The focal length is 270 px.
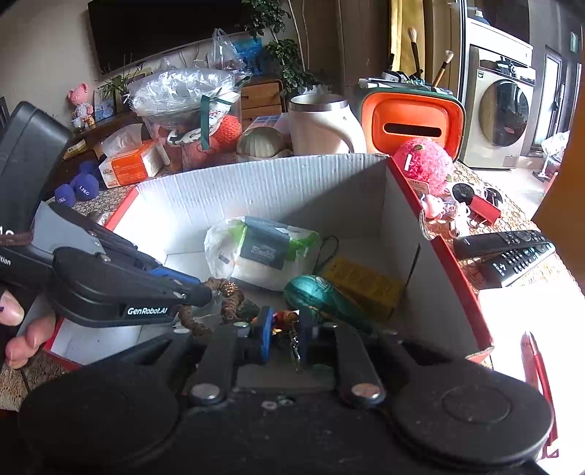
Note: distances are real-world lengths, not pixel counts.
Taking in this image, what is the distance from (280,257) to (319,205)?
0.240 ft

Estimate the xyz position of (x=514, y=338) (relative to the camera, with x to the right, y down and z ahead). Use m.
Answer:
(0.228, 0.090, 0.191)

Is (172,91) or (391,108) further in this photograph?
(172,91)

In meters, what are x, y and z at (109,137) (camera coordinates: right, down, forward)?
(-0.412, -0.259, 0.494)

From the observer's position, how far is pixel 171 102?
15.98 inches

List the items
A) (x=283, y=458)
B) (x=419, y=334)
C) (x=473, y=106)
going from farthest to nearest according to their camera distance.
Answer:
(x=473, y=106)
(x=419, y=334)
(x=283, y=458)

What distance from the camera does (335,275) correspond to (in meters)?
0.244

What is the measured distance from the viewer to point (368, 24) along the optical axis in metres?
1.073

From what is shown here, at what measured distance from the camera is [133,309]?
0.122 m

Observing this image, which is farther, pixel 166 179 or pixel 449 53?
pixel 449 53

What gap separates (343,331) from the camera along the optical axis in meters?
0.090

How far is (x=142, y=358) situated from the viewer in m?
0.070

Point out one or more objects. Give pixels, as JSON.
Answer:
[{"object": "ring", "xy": [230, 291]}, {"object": "colourful keychain toy", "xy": [282, 316]}]

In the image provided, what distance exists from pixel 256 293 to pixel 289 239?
63mm

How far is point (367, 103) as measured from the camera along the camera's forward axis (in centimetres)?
36.3

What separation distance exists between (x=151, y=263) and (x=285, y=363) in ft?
0.448

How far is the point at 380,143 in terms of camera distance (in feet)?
1.332

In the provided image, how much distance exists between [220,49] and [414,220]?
1.710 m
